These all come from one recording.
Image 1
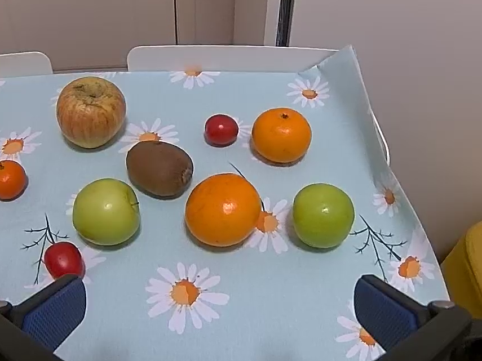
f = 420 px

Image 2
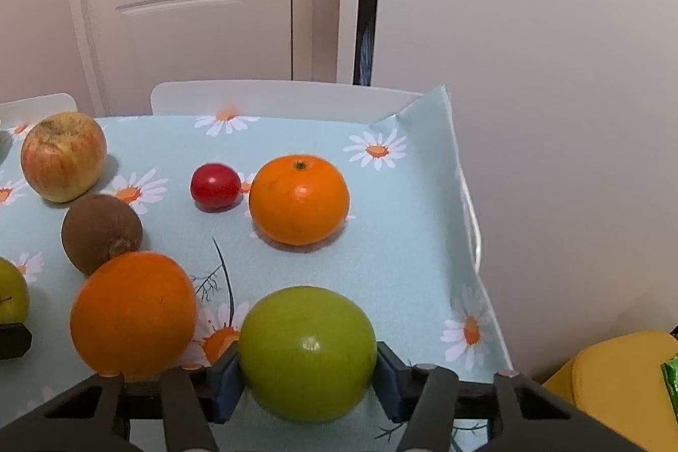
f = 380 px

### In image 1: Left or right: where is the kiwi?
Left

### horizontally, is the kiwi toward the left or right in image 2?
Left

